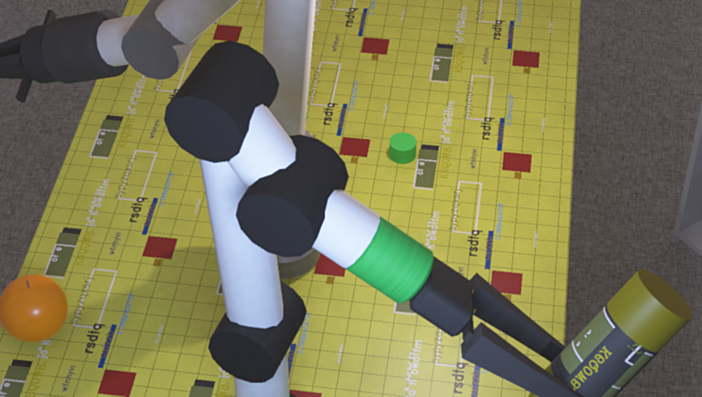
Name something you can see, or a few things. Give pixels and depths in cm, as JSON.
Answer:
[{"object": "cylinder", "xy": [402, 148], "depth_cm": 184.0}]

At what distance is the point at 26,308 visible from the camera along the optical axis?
1.603m

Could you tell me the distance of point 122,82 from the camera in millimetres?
1964

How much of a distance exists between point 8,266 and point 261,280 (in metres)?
1.542

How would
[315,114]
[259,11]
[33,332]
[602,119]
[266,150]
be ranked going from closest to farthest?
[266,150] → [33,332] → [315,114] → [259,11] → [602,119]

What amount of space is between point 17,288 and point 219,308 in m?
0.224

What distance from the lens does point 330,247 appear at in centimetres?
123.2

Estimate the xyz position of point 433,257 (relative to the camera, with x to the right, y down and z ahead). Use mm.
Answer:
(69, 50, 1257)

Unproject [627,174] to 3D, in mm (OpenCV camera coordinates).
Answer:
(546, -48, 2966)

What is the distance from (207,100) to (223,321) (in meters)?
0.295

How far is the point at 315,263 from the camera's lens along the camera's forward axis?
172.6 centimetres

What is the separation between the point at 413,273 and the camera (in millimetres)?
1242

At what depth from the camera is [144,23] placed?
4.990 ft

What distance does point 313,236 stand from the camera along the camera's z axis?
3.956ft

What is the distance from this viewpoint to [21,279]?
1.626m

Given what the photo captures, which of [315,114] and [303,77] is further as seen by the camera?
[315,114]

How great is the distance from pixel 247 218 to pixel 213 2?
333 mm

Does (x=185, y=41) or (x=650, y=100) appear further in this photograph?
(x=650, y=100)
